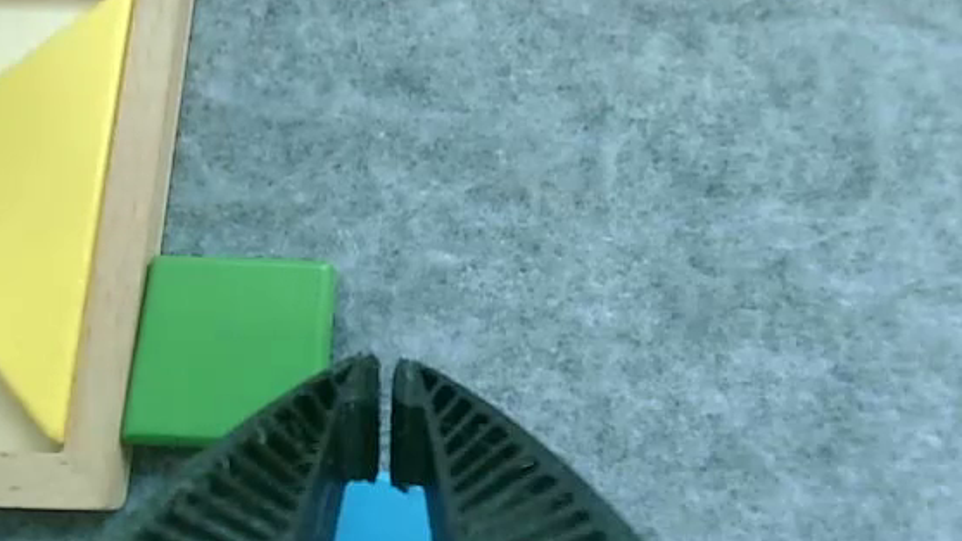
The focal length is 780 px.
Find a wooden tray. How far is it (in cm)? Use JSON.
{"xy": [168, 75], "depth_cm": 16.5}
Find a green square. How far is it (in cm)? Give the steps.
Position in the image: (228, 348)
Opposite edges: (137, 348), (330, 357)
Span in pixels = √((330 − 137)² + (357 − 348)²) = 193 px
Actual span ≈ 3.6 cm
Distance from the camera = focal length × actual span ÷ span in pixels = 780 × 3.6 ÷ 193 = 14.5 cm
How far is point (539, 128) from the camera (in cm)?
16.7
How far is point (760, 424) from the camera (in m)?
0.15
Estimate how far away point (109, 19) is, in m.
0.17
